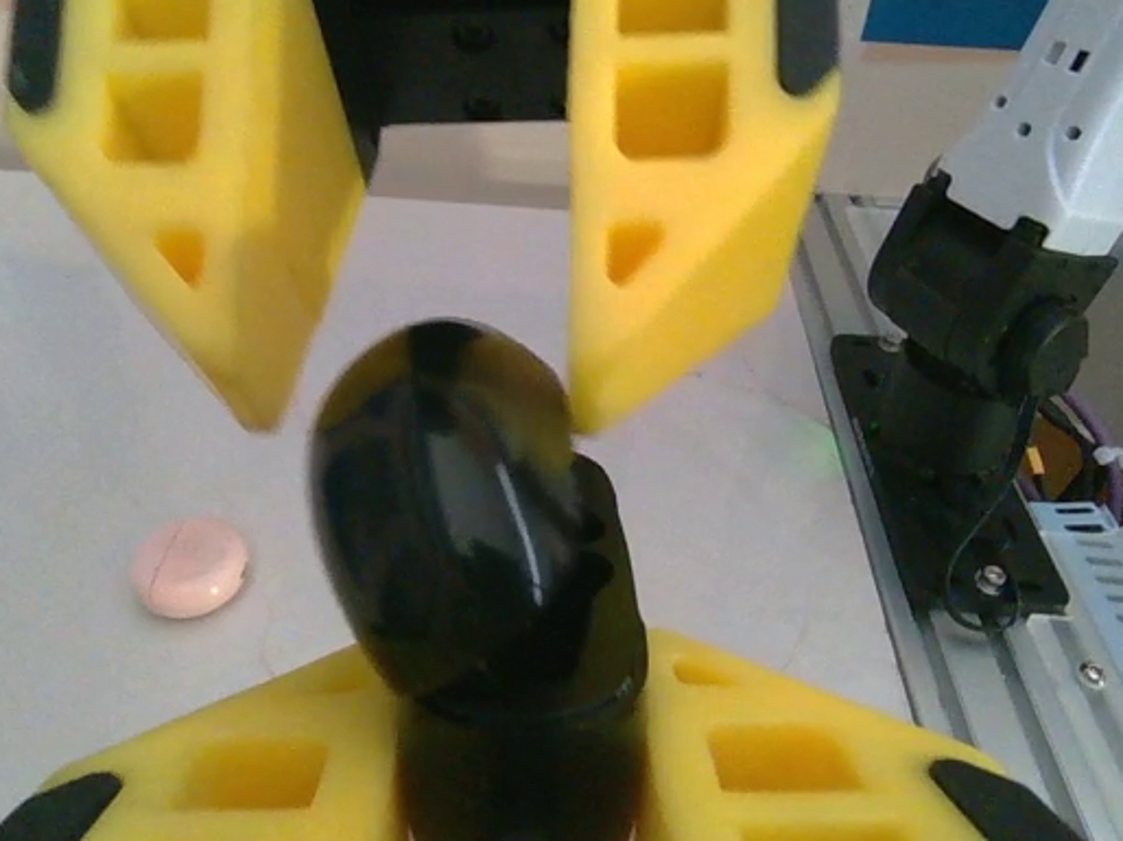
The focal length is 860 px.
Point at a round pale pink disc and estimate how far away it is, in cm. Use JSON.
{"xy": [191, 566], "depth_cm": 36.7}
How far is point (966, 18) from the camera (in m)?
0.615
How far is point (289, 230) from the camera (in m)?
0.099
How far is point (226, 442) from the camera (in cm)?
45.5
